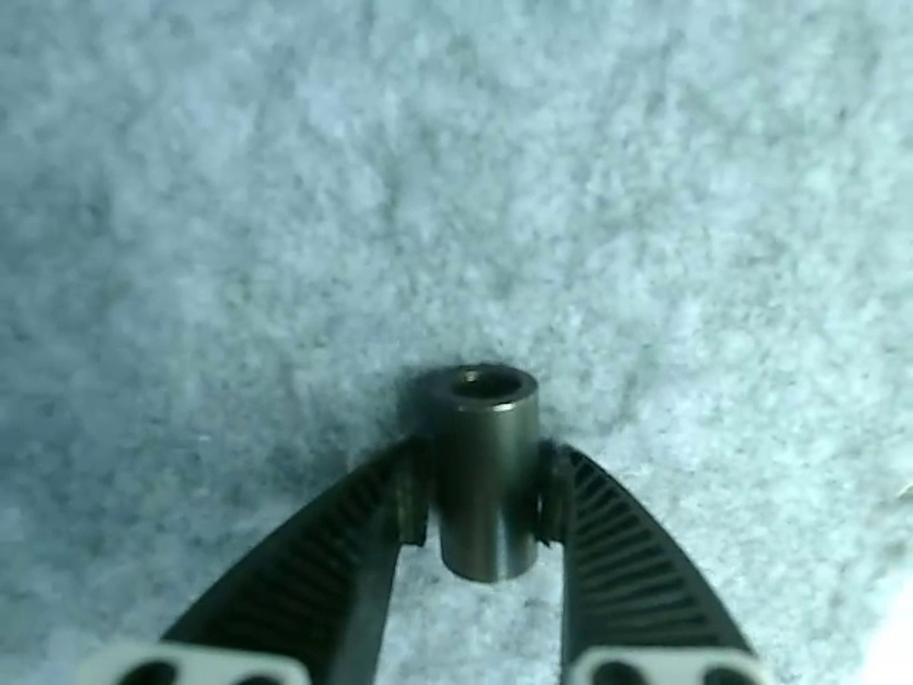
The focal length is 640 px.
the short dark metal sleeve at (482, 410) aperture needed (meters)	0.018
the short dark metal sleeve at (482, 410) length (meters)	0.037
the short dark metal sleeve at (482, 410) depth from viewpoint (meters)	0.100
